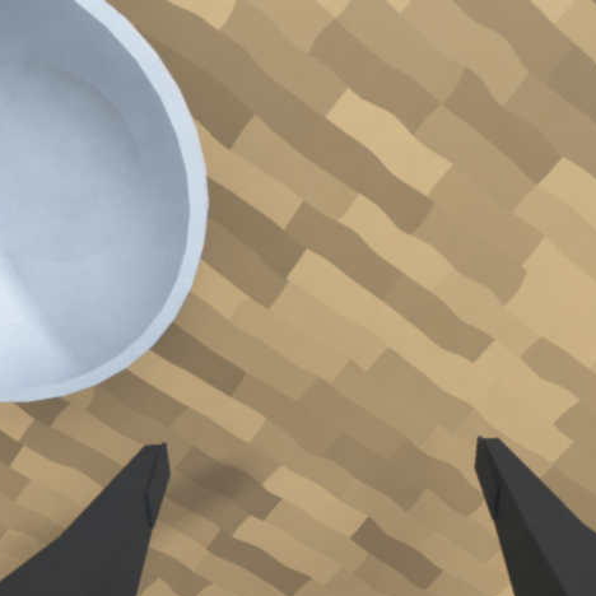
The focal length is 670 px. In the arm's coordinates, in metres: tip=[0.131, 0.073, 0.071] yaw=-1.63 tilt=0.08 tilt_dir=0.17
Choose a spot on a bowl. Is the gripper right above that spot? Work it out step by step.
Bowl: pixel (52, 196)
Where the gripper would land: (324, 382)
Error right in the image: about -0.063 m
Error up in the image: about 0.052 m
Image right, in the arm's axes = (cos(yaw), sin(yaw)) = (cos(-1.63), sin(-1.63)) = (-0.059, -0.998)
Image up, in the arm's axes = (-sin(yaw), cos(yaw)) = (0.998, -0.059)
Move = error right * image right + error up * image up = -0.063 * (-0.059, -0.998) + 0.052 * (0.998, -0.059) = (0.056, 0.060) m
Goal = tip + move = (0.131, 0.073) + (0.056, 0.060) = (0.187, 0.133) m
Distance to move = sqrt(0.056^2 + 0.060^2) = 0.082 m
Lined up (within 0.02 m)? 0.082 >= 0.02, so no
